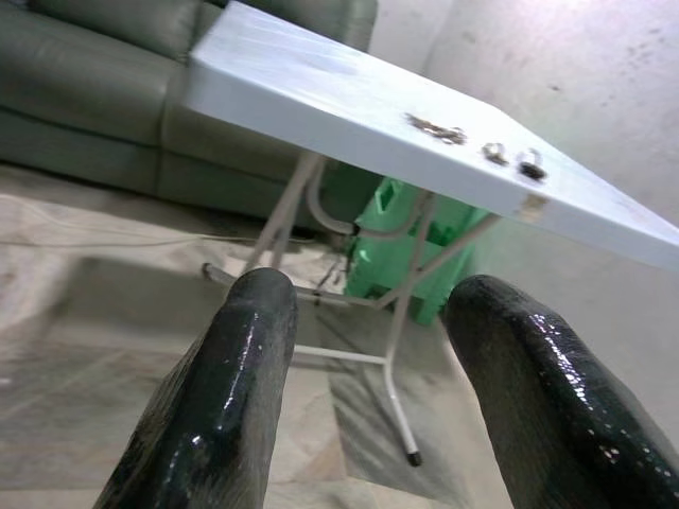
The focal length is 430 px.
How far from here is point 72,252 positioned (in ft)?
3.647

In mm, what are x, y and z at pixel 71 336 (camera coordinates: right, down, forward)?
(-595, 179, 930)

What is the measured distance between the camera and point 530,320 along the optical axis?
75 millimetres

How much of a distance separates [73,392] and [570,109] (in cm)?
142.0

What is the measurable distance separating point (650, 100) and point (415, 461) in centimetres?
101.5

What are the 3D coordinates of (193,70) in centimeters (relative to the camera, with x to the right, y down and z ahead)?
(-12.7, -15.4, 35.8)

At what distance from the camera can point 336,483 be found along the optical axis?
0.894m

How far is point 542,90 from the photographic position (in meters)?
1.336

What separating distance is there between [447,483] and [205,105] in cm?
97.6

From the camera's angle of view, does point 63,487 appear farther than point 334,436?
No

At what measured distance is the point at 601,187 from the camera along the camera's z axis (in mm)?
714

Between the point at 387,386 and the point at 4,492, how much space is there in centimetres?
74.2

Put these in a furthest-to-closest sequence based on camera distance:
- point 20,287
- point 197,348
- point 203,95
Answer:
point 20,287 > point 203,95 > point 197,348

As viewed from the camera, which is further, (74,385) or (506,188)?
(74,385)

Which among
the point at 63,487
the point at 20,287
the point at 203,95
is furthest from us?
the point at 20,287

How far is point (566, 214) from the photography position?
20.06 inches

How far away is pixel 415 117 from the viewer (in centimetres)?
55.5

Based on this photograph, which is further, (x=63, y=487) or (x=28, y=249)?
(x=28, y=249)

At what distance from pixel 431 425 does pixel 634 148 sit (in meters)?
0.845

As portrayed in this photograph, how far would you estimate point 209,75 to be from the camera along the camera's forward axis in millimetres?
355

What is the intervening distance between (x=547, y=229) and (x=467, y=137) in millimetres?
160

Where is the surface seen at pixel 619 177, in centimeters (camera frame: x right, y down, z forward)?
(66.8, -18.8, 104.6)

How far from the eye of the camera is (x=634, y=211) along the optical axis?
0.654 metres
